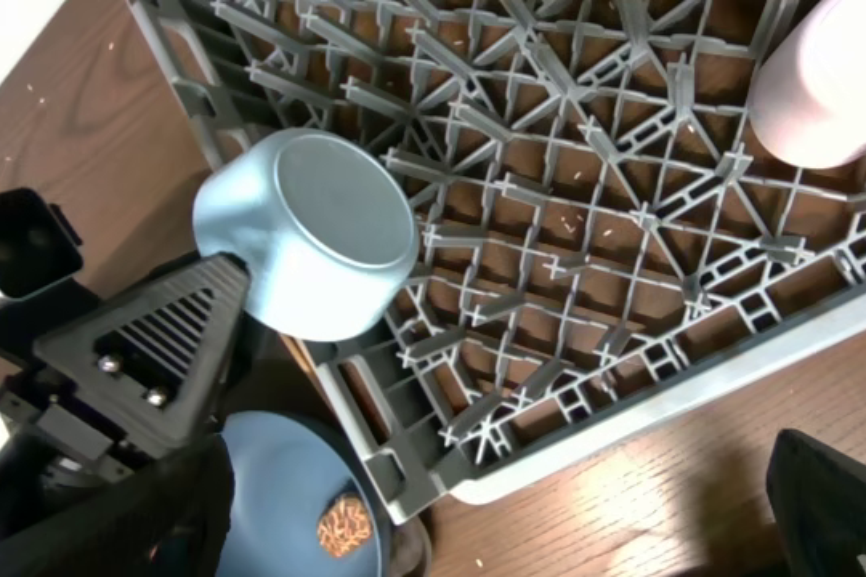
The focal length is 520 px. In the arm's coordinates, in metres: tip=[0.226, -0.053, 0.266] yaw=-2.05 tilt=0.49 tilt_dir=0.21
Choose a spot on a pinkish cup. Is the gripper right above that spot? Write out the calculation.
Pinkish cup: at (837, 72)
Where the gripper would land: (633, 317)
Gap right in the image ≈ 0.090 m
Gap up in the image ≈ 0.119 m
Image right, in the arm's axes = (cos(yaw), sin(yaw)) = (cos(-2.05), sin(-2.05)) = (-0.461, -0.887)
Image up, in the arm's axes = (-sin(yaw), cos(yaw)) = (0.887, -0.461)
Move = gap right × image right + gap up × image up = 0.090 × (-0.461, -0.887) + 0.119 × (0.887, -0.461) = (0.064, -0.135) m
Target = tip + move = (0.226, -0.053) + (0.064, -0.135) = (0.290, -0.188) m
Length of the move = √(0.064² + (-0.135)²) = 0.149 m
Lined up (within 0.02 m)? 0.149 ≥ 0.02, so no
